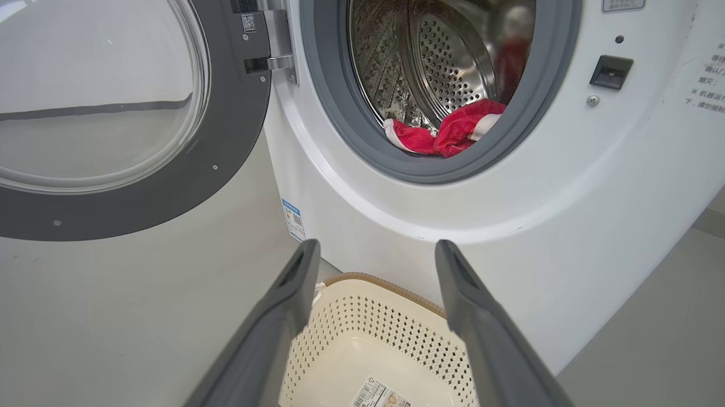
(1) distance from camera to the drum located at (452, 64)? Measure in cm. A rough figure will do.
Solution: About 68 centimeters.
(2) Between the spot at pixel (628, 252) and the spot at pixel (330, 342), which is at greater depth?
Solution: The spot at pixel (330, 342).
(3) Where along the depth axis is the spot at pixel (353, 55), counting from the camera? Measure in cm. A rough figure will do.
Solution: About 49 centimeters.
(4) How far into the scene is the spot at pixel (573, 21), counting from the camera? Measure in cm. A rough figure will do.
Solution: About 23 centimeters.
